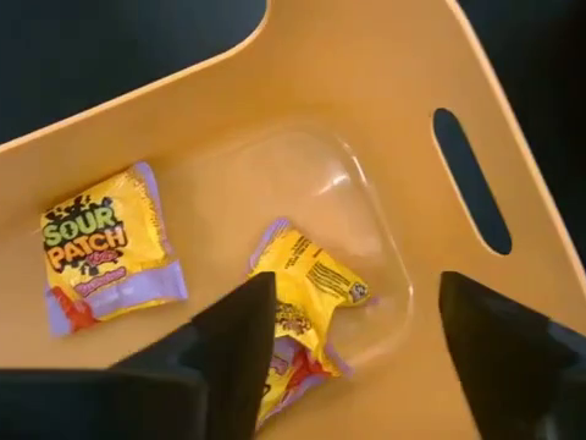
Side to side, the width of the yellow packet located at (111, 264) is about 6.1 cm.
